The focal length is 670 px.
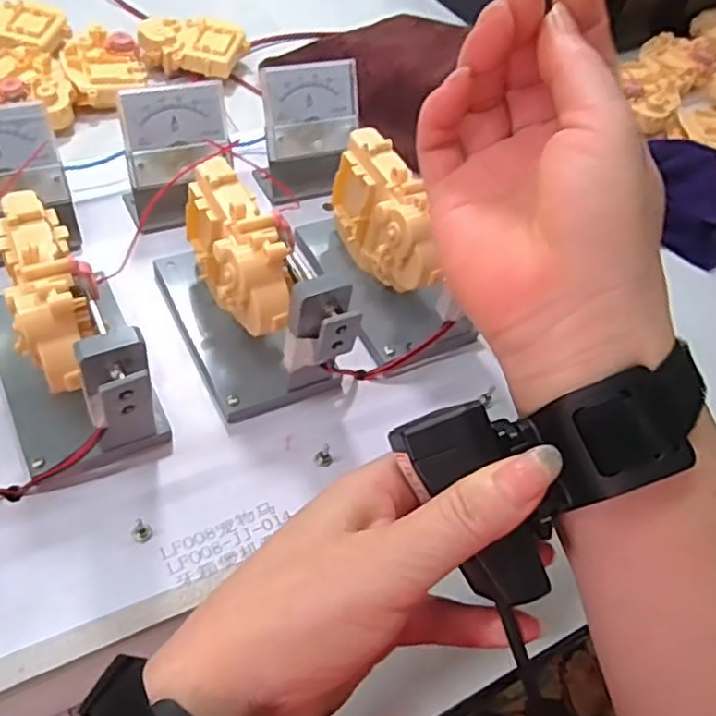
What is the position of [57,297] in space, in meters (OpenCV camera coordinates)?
(-0.128, -0.025, 0.279)

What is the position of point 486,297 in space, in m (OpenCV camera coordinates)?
(0.044, -0.020, 0.242)

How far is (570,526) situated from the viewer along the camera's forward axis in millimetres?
243

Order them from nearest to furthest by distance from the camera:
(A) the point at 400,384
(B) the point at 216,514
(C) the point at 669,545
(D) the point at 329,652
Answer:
(D) the point at 329,652 < (C) the point at 669,545 < (B) the point at 216,514 < (A) the point at 400,384

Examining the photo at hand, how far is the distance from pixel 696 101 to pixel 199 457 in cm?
73.2

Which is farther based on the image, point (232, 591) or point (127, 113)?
point (127, 113)

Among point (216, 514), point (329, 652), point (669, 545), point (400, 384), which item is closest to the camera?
point (329, 652)

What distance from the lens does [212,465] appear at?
33.3 centimetres

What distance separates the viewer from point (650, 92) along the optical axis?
0.725 meters

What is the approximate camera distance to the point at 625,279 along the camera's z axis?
0.225m

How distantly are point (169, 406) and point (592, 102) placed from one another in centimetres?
23.8

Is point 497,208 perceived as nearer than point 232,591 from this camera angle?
No

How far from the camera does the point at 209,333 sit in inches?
15.08

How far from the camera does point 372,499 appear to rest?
233mm

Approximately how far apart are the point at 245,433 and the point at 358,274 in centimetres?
13.5

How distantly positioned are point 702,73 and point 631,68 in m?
0.101

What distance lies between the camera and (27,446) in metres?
0.310

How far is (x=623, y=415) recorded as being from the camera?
21.7 centimetres

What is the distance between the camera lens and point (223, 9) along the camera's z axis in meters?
0.756

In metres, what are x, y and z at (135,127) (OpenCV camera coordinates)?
(-0.133, -0.136, 0.397)

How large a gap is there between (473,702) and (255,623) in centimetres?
23.0

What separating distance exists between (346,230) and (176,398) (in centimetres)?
14.9
